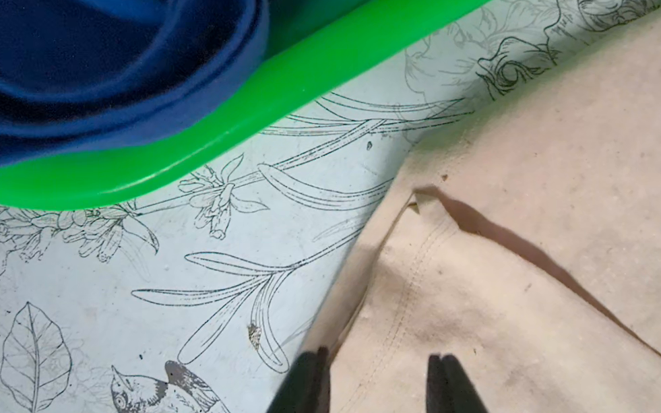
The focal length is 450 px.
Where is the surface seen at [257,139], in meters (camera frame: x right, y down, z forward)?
(-0.036, -0.033, 0.230)

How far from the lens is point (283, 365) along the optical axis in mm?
239

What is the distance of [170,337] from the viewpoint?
0.794 ft

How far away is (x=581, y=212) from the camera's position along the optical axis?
0.22 meters

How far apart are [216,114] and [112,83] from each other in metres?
0.04

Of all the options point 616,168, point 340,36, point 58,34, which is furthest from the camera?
point 616,168

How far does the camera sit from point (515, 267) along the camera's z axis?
0.727 ft

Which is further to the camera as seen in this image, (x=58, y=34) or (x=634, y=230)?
(x=634, y=230)

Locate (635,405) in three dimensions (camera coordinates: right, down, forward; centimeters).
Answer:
(14.7, 8.8, 22.2)

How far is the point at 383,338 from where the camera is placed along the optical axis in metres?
0.23

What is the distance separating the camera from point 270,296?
0.774 feet

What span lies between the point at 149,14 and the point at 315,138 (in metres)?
0.13

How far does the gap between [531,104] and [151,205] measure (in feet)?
0.64

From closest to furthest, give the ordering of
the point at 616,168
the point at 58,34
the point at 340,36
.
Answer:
the point at 58,34
the point at 340,36
the point at 616,168

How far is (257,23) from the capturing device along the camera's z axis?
9.5cm

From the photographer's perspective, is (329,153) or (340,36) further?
(329,153)

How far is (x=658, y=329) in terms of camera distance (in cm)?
21.9

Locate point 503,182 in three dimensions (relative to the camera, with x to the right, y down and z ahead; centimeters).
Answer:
(8.6, -1.2, 21.9)

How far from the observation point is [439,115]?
221mm

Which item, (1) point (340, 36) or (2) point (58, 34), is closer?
(2) point (58, 34)

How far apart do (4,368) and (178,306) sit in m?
0.09

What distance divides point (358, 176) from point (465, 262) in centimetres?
6.6

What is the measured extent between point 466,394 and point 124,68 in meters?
0.08
